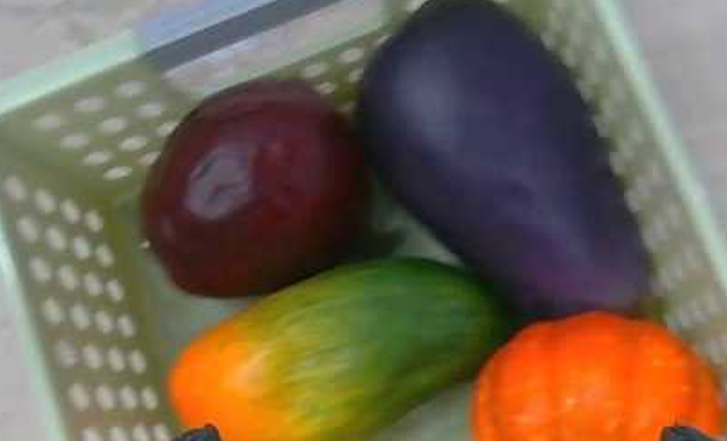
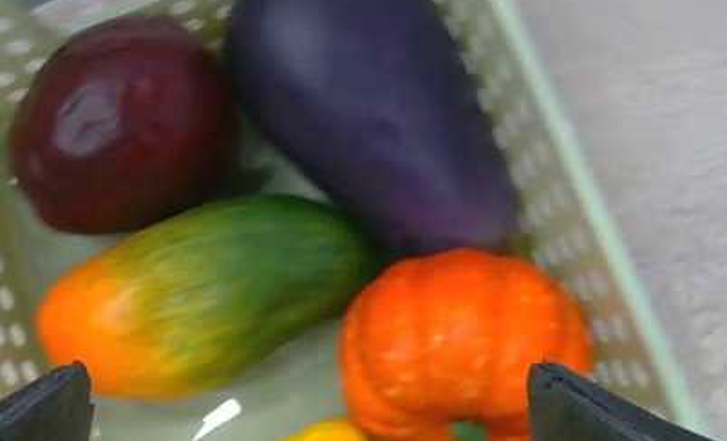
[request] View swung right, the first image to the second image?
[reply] yes
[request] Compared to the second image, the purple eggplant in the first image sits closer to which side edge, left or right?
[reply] right
